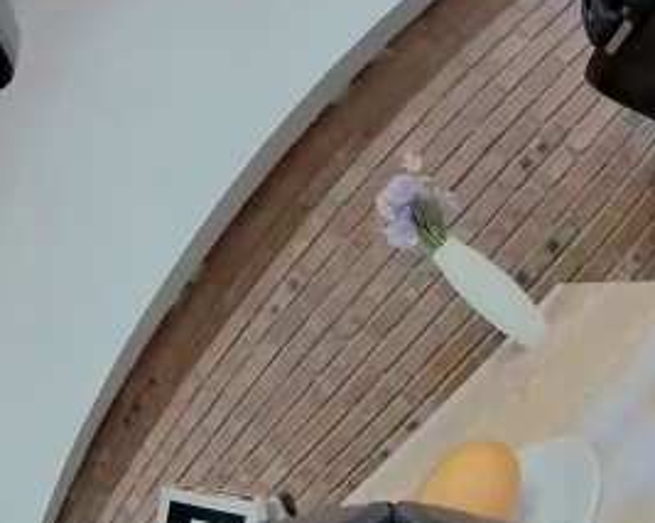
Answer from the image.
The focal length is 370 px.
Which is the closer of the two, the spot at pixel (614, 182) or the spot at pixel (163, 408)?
The spot at pixel (614, 182).
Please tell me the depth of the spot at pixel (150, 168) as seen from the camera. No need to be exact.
About 98 centimeters.
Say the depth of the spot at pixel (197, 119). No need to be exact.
About 94 centimeters.
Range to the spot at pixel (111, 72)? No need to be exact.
About 106 centimeters.
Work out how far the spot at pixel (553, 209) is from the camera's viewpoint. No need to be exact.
About 80 centimeters.
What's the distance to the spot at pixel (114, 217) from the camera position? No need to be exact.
About 100 centimeters.
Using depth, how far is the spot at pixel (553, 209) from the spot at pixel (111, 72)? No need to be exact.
About 131 centimeters.
